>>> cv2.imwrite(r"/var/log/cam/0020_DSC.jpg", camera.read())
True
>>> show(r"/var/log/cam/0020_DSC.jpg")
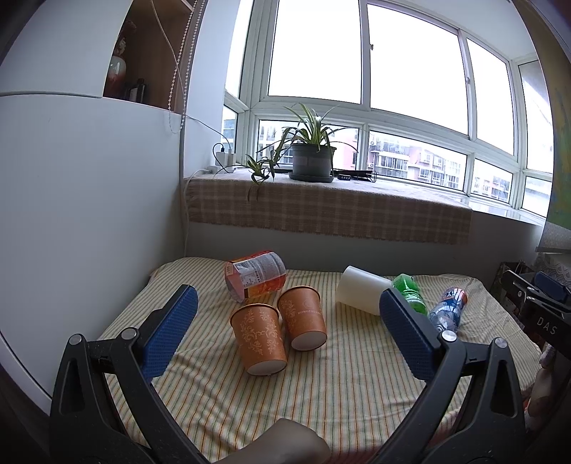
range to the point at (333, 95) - 1.17 m
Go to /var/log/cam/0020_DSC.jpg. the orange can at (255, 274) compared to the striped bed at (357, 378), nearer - the striped bed
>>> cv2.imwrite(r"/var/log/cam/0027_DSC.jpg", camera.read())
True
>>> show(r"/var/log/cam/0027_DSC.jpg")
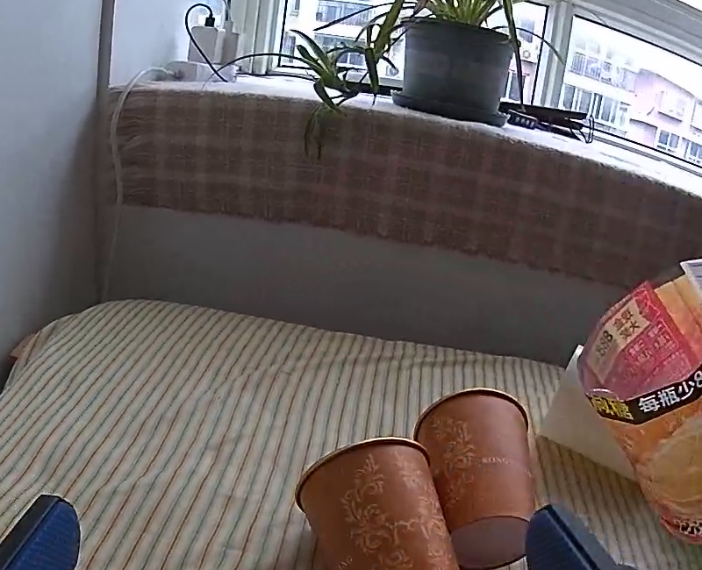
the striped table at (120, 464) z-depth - 0.29 m
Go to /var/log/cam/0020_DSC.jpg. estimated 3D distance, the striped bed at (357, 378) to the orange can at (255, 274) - 0.24 m
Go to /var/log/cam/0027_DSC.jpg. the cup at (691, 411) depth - 0.16 m
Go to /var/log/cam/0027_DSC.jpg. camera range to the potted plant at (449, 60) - 0.60 m
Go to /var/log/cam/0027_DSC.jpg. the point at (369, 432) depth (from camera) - 0.36 m
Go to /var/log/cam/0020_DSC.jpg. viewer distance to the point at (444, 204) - 0.55 m
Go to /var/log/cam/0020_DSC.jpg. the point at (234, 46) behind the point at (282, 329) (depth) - 0.58 m
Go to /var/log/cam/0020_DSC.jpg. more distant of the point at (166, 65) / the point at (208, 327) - the point at (166, 65)
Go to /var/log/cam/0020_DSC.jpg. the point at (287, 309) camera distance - 0.31 m
